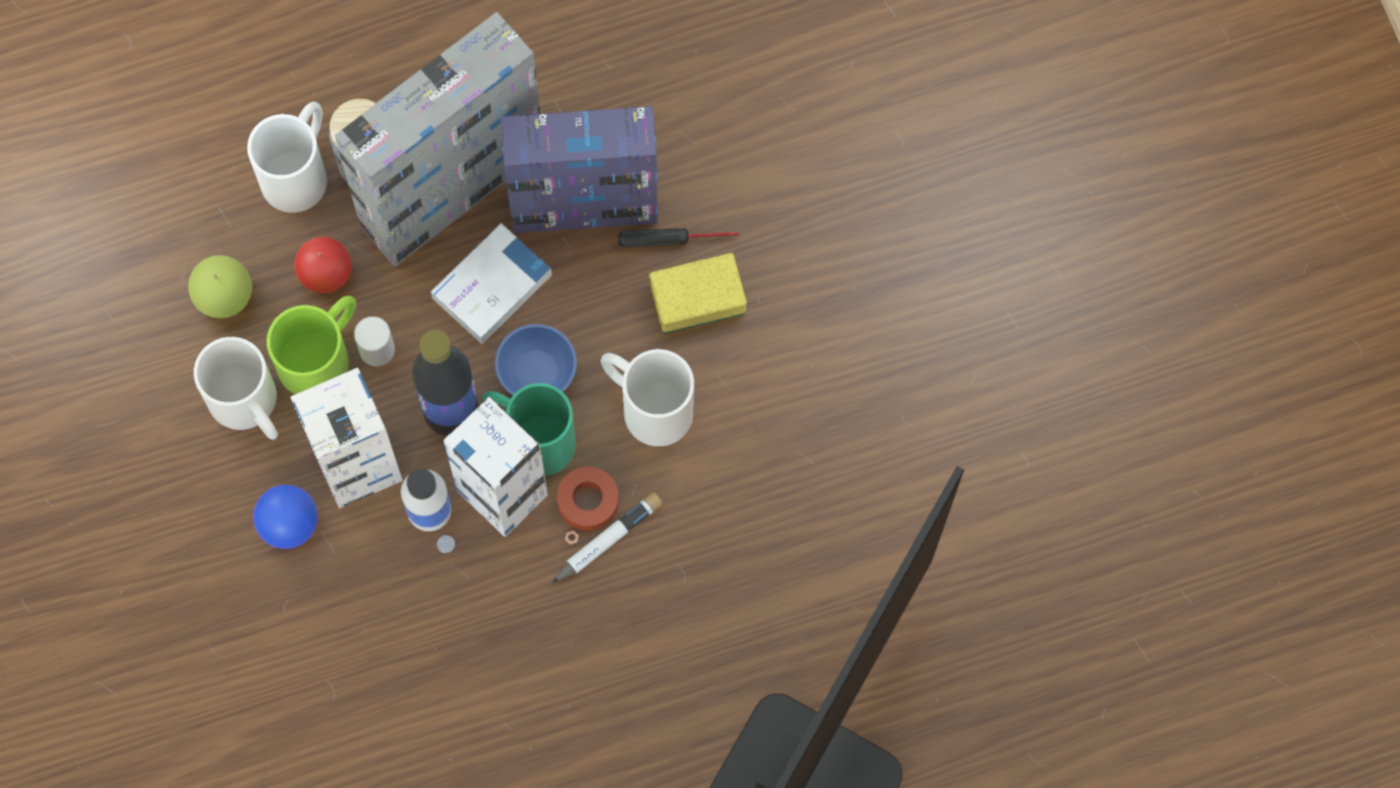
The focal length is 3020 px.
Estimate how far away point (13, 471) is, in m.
3.211
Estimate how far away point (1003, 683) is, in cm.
315.5
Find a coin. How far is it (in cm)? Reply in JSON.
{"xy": [446, 544], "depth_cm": 319.0}
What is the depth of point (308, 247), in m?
3.232
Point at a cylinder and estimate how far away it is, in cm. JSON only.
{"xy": [374, 341], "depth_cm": 319.5}
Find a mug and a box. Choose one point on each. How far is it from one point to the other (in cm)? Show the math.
Mug: pixel (309, 345), depth ≈ 325.0 cm
Box: pixel (347, 437), depth ≈ 301.5 cm
Gap across the image ≈ 11.8 cm
Depth gap = 325.0 - 301.5 = 23.5 cm
Total distance = √(gap across the image² + depth gap²) = √(11.8² + 23.5²) = 26.3 cm
